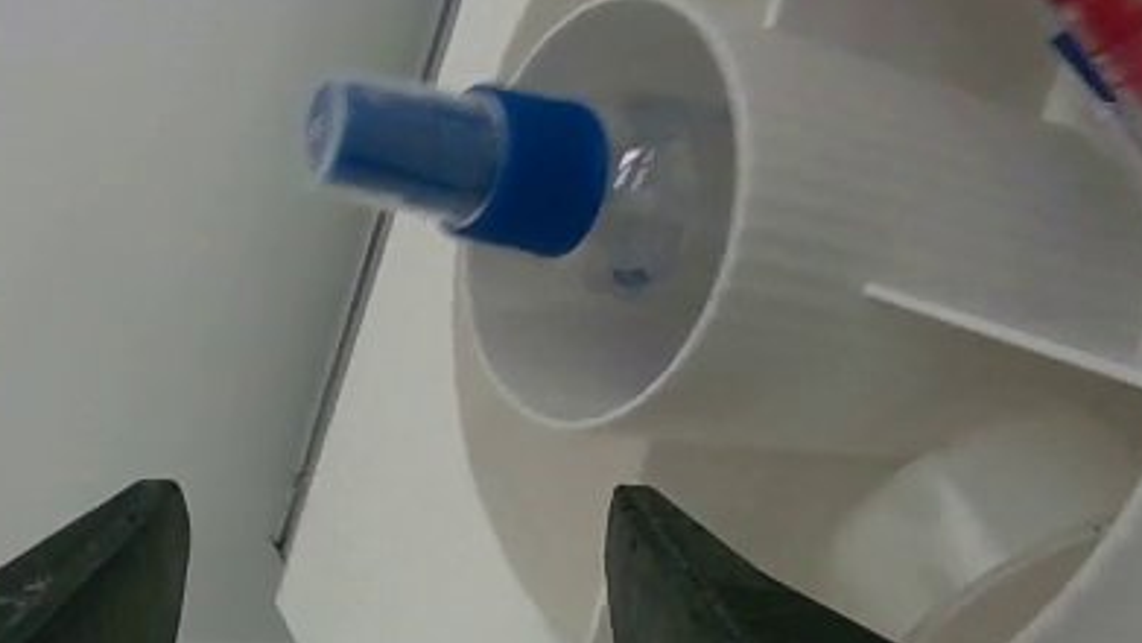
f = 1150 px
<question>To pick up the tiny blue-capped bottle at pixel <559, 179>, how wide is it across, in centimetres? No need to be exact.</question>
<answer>2</answer>
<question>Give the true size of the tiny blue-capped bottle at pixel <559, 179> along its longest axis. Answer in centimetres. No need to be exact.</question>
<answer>5</answer>
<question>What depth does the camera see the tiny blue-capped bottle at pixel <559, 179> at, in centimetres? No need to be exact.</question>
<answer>15</answer>
